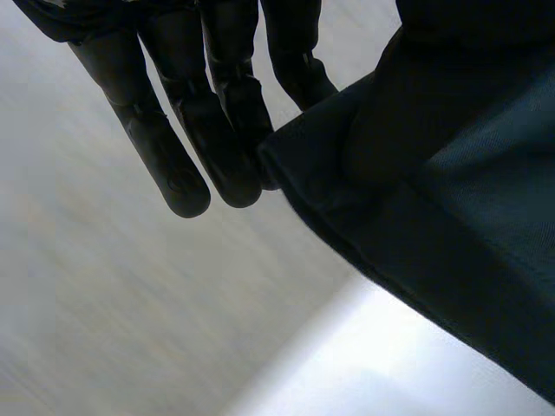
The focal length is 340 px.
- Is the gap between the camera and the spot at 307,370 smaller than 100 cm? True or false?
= True.
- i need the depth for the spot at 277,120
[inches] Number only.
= 23.0
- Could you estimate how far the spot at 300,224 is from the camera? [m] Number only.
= 0.583
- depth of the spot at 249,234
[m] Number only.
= 0.561
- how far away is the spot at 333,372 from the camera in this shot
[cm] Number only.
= 46.5
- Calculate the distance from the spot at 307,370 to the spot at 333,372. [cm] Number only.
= 6.2
